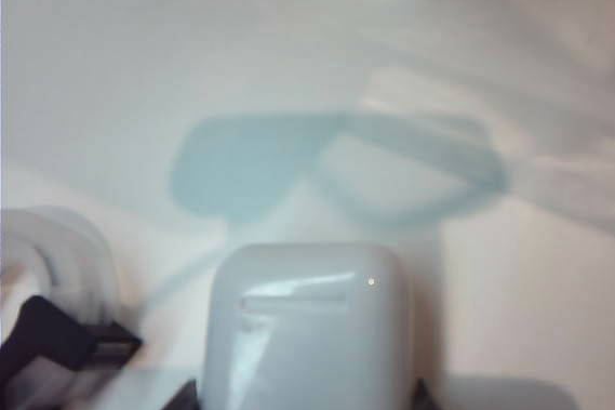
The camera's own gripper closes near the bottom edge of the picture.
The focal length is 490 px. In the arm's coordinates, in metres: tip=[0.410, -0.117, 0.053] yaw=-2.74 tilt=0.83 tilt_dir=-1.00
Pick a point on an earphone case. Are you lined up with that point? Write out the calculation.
Earphone case: at (305, 353)
Where the gripper would land if it went straight down: (307, 403)
Gap right in the picture ≈ 0.001 m
Gap up in the picture ≈ 0.009 m
Picture right, in the arm's axes = (cos(yaw), sin(yaw)) = (cos(-2.74), sin(-2.74)) = (-0.920, -0.391)
Picture up, in the arm's axes = (-sin(yaw), cos(yaw)) = (0.391, -0.920)
Move = gap right × picture right + gap up × picture up = 0.001 × (-0.920, -0.391) + 0.009 × (0.391, -0.920) = (0.003, -0.009) m
Goal = tip + move = (0.410, -0.117) + (0.003, -0.009) = (0.413, -0.126) m
Length of the move = √(0.003² + (-0.009)²) = 0.009 m
Lined up (within 0.02 m)? 0.009 < 0.02, so yes
